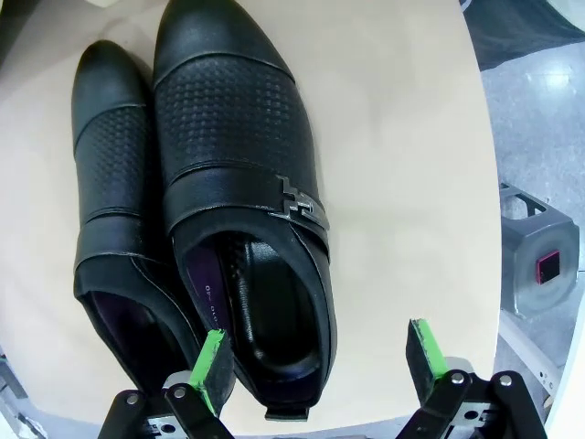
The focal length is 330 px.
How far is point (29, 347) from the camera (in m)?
0.301
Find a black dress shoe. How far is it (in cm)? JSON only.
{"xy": [247, 224], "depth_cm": 13.7}
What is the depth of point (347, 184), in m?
0.228
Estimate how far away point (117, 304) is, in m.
0.173
